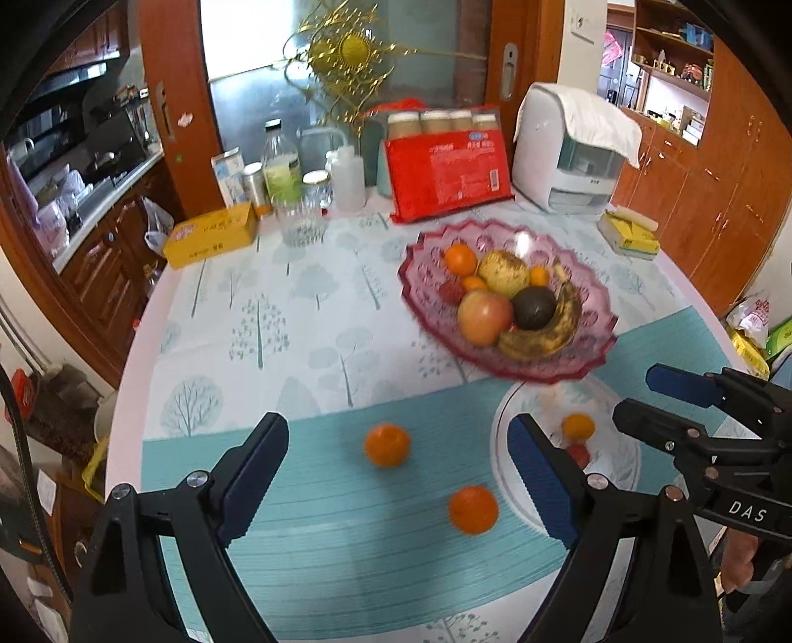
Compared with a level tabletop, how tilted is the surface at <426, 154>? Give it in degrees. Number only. 69
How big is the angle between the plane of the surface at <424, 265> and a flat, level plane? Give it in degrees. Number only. 44
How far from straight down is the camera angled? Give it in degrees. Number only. 41
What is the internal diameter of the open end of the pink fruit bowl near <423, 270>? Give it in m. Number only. 0.259
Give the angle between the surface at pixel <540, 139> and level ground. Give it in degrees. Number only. 88
